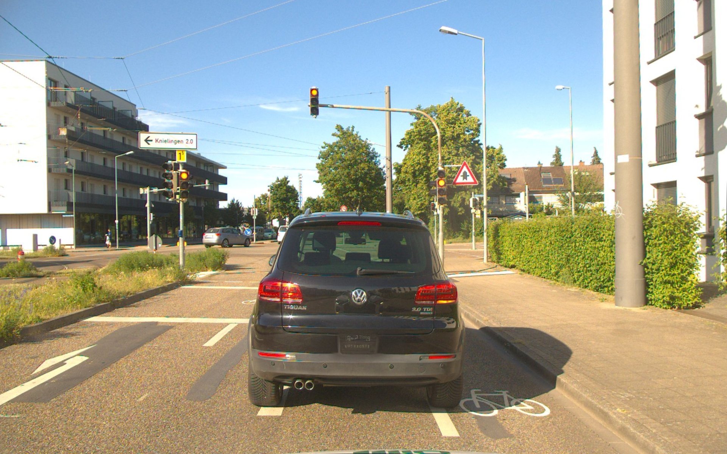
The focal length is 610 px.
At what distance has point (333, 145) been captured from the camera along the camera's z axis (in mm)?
68884

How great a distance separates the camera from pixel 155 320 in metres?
9.98

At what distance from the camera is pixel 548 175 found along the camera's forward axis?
2949 inches

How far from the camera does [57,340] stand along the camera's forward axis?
8154 millimetres

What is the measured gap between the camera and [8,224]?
57342 mm

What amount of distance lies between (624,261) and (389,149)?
41552mm

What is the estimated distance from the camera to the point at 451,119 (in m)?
50.1

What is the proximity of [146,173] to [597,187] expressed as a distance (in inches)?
2150

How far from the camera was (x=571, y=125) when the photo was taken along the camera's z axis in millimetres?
31692

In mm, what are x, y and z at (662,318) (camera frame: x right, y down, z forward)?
(4434, 1373, 9261)

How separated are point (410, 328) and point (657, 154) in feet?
51.1

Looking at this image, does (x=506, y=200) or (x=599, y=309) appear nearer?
(x=599, y=309)

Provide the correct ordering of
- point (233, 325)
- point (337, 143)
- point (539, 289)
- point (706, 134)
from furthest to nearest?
point (337, 143) → point (706, 134) → point (539, 289) → point (233, 325)

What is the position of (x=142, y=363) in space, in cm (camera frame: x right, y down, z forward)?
(-257, 151, 690)

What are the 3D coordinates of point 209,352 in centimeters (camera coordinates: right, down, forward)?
(-196, 151, 752)

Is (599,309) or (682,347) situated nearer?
(682,347)

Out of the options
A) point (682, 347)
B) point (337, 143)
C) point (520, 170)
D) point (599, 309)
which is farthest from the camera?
point (520, 170)

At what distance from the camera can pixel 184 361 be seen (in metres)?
7.00

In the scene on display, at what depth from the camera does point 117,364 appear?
678cm

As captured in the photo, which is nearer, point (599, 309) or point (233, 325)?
point (233, 325)

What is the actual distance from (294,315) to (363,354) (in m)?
0.60

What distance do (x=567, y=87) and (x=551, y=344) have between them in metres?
27.0

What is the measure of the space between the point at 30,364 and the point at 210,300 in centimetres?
608
